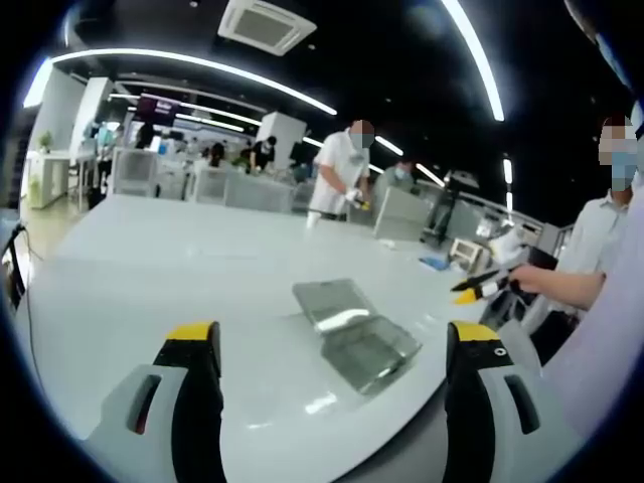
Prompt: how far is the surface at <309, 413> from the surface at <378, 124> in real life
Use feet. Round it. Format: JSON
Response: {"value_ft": 16}

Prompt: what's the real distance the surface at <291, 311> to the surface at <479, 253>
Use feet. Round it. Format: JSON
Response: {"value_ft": 5}

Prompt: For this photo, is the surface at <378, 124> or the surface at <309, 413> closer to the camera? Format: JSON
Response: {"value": "surface at <309, 413>"}

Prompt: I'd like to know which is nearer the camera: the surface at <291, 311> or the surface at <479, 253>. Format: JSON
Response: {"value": "surface at <291, 311>"}

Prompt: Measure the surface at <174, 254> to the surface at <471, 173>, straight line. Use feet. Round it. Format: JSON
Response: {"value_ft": 19}

